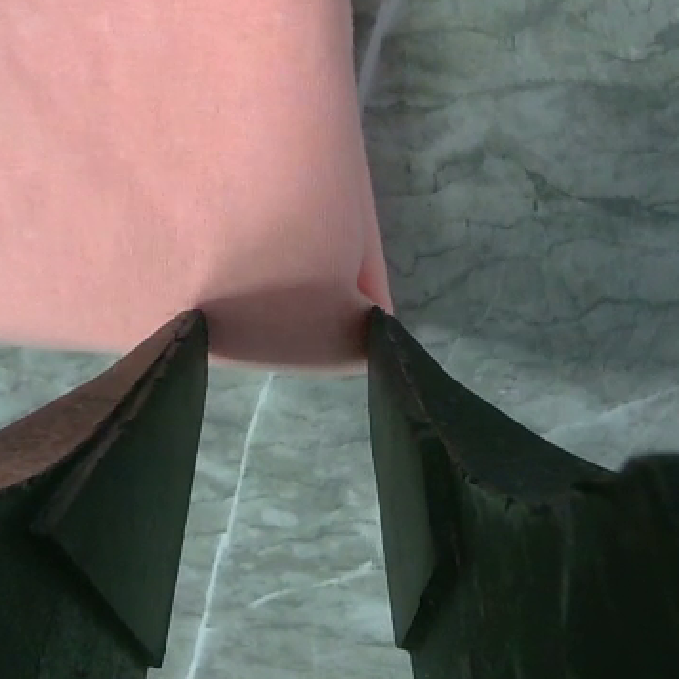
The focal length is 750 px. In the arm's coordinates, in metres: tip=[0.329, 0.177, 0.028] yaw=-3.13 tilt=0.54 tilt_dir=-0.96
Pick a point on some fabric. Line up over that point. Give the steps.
Fabric: pixel (21, 88)
Where the gripper would land: (297, 312)
Offset right in the picture ≈ -0.061 m
Offset up in the picture ≈ 0.043 m
Picture right, in the arm's axes = (cos(yaw), sin(yaw)) = (cos(-3.13), sin(-3.13)) = (-1.000, -0.012)
Picture up, in the arm's axes = (-sin(yaw), cos(yaw)) = (0.012, -1.000)
Move = offset right × picture right + offset up × picture up = -0.061 × (-1.000, -0.012) + 0.043 × (0.012, -1.000) = (0.062, -0.042) m
Goal = tip + move = (0.329, 0.177) + (0.062, -0.042) = (0.391, 0.135) m
Length of the move = √(0.062² + (-0.042)²) = 0.075 m
Already lined up (within 0.02 m)? 0.075 ≥ 0.02, so no
